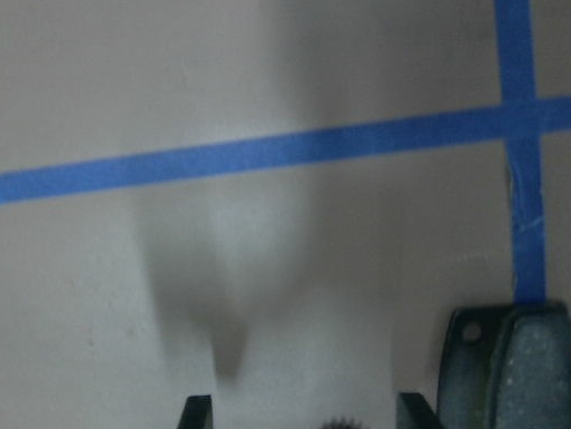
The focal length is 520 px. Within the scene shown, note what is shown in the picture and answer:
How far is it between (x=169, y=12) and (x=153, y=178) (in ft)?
0.170

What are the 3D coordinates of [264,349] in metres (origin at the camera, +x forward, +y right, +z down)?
(0.174, -0.007, 0.046)

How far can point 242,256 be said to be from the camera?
17.1 centimetres

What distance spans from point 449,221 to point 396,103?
0.134 ft

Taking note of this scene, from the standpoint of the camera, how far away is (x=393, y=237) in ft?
0.551

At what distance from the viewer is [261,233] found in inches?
6.67

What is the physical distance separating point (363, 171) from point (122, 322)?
96 mm

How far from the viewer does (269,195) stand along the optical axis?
0.168 meters

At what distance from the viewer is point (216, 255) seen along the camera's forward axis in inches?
6.73

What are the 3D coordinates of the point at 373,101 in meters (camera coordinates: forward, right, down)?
(0.163, 0.027, -0.035)

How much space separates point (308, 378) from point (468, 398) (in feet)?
0.171

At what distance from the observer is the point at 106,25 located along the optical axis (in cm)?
16.3

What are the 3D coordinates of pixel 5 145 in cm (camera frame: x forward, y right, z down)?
(16.9, -9.3, -2.3)

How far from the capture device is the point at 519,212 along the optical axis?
0.165 m

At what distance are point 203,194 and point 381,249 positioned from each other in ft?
0.199

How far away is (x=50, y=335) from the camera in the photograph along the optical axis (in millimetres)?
177

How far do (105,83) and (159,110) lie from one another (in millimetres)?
20

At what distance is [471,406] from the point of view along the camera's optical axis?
0.553 ft
